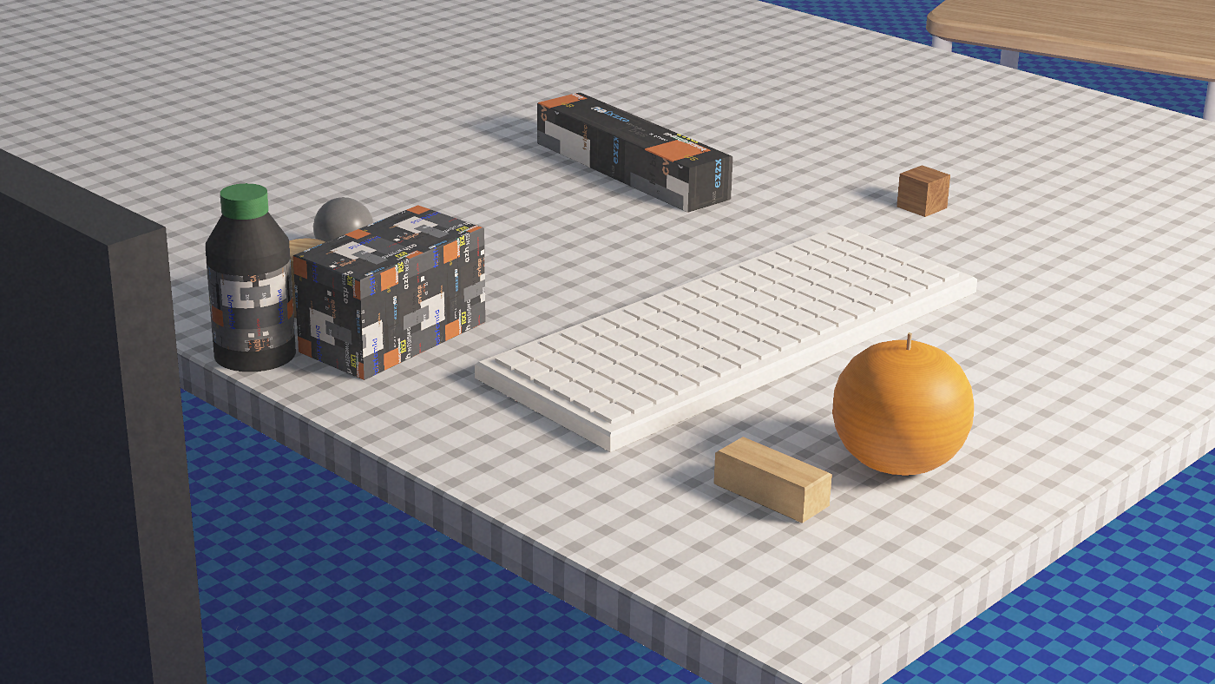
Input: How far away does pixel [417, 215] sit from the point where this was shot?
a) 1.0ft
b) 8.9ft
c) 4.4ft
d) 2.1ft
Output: c)
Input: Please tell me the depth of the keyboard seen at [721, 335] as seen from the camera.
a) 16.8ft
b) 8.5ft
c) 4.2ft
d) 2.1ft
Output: c)
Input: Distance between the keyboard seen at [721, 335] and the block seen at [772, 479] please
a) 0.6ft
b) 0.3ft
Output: a)
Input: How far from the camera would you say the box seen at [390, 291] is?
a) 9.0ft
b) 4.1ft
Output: b)
